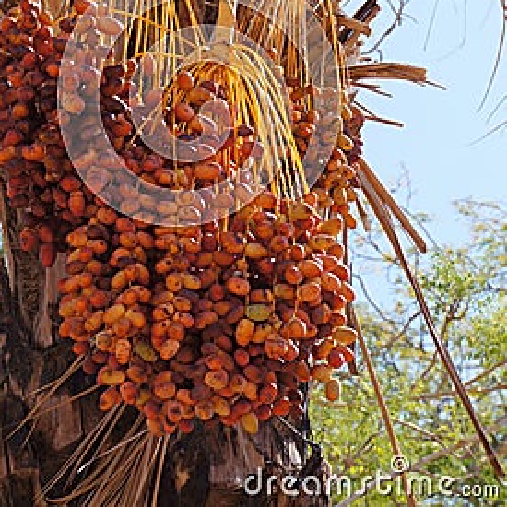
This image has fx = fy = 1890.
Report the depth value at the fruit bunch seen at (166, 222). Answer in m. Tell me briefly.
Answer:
Close to 2.21 m.
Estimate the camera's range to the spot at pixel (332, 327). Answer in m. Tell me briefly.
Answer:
Somewhere near 2.25 m.
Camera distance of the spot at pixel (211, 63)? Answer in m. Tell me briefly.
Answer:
Looks like 2.37 m.
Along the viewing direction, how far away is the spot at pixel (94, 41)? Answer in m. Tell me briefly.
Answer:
Estimated at 2.29 m.
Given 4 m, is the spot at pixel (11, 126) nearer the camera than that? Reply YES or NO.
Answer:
YES
